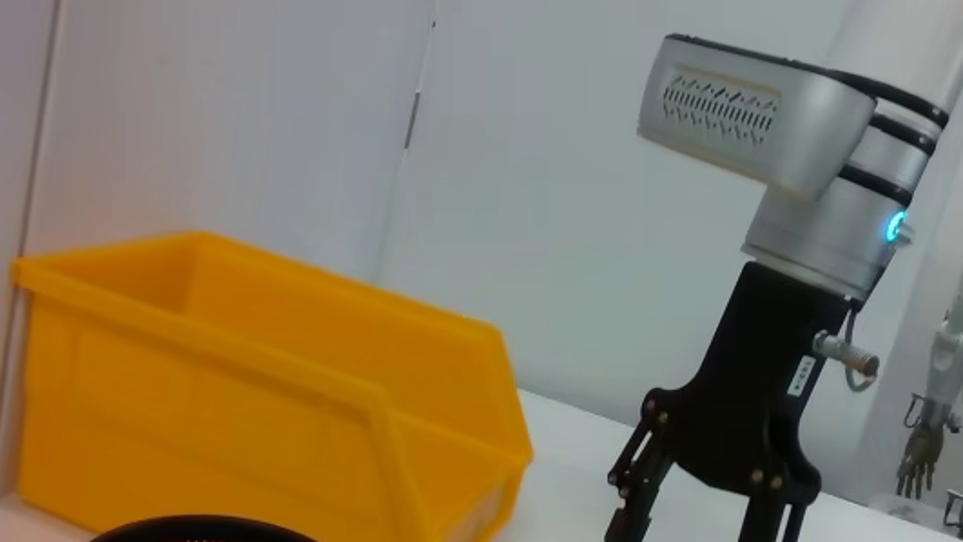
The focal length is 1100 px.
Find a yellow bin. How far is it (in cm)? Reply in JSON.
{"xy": [213, 376], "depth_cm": 46.1}
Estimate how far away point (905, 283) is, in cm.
80.4
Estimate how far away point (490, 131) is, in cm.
83.3
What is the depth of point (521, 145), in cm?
83.2
